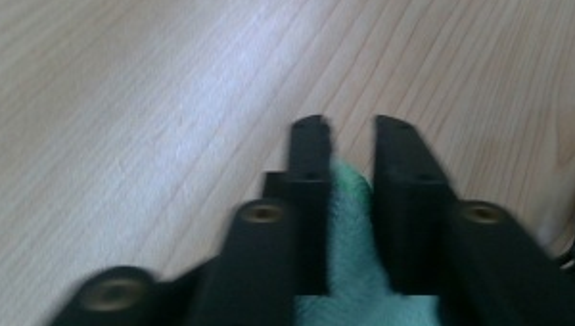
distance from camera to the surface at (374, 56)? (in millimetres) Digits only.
174
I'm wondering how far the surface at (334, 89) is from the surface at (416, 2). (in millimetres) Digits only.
59
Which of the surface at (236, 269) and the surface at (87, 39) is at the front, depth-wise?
surface at (236, 269)
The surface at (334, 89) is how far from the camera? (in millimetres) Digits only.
168
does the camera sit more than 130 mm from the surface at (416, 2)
yep
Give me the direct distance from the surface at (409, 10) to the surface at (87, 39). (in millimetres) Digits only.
133
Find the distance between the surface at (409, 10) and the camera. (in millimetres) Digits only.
181
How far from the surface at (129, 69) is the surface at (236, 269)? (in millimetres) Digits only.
120
